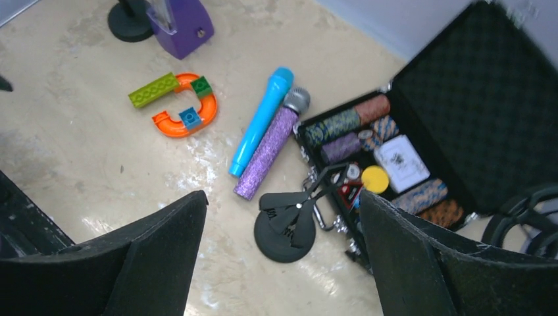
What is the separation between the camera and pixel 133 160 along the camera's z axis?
1.767 ft

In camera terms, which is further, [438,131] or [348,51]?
[348,51]

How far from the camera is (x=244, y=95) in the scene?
59.0cm

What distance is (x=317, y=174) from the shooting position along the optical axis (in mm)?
508

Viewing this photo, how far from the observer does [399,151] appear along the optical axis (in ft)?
1.764

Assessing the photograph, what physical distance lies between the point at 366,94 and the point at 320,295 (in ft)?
1.253

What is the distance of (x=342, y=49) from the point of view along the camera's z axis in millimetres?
635

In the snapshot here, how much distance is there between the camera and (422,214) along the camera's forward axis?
49.6cm

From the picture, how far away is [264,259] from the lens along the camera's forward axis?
1.634 ft

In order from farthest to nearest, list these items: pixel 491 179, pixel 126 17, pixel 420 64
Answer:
1. pixel 126 17
2. pixel 420 64
3. pixel 491 179

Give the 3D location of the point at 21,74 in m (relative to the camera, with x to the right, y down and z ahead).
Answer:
(-0.540, -0.179, 0.580)

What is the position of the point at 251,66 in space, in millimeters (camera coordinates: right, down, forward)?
(-71, -203, 610)

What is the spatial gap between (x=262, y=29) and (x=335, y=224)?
1.487 ft

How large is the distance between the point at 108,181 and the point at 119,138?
85 mm

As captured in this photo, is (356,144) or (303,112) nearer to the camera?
(356,144)

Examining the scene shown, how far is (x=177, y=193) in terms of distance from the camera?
524 millimetres

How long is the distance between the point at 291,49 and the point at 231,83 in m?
0.156

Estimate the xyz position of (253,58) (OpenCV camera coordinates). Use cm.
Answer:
(-6.8, -22.4, 61.7)

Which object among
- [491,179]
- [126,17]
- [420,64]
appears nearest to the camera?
[491,179]

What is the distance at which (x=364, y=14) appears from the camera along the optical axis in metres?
0.649

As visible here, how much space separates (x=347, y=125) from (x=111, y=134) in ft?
1.493

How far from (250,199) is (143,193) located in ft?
0.657
